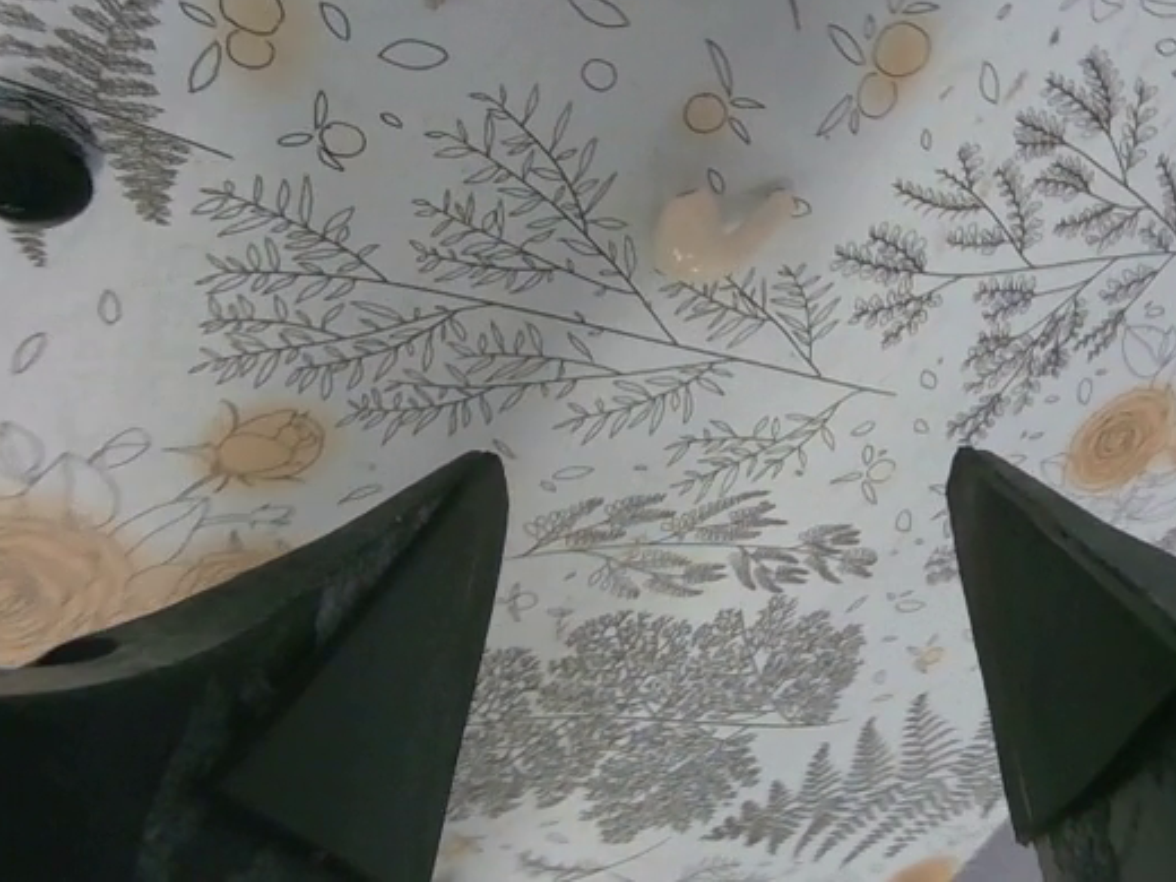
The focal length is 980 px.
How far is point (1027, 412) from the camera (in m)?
0.271
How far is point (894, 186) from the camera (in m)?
0.212
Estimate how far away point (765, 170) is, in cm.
19.8
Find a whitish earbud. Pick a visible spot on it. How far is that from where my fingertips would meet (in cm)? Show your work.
Where the fingertips would meet: at (725, 471), depth ≈ 14.9 cm
Whitish earbud: at (704, 247), depth ≈ 20.1 cm
Forward = object depth − fingertip depth = 20.1 − 14.9 = 5.2 cm
Right of the fingertips ≈ -0.5 cm
Down from the fingertips ≈ -3.9 cm
Straight-line distance = √(forward² + right² + down²) = √(5.2² + (-0.5)² + (-3.9)²) = 6.5 cm
